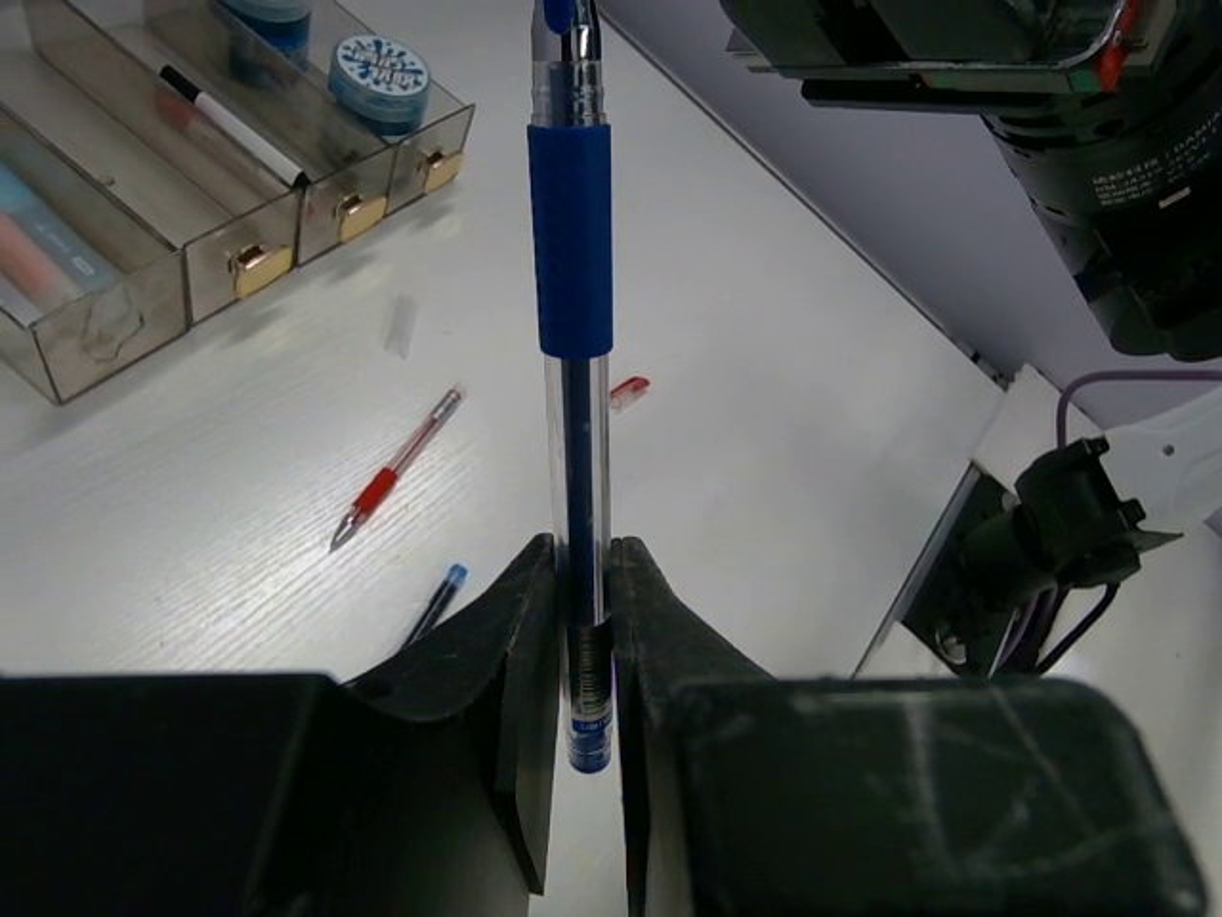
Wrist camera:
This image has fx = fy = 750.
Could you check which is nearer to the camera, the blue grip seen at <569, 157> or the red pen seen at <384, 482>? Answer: The blue grip.
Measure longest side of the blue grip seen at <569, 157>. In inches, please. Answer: ~1.1 inches.
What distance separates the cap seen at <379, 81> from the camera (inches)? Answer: ~19.0 inches.
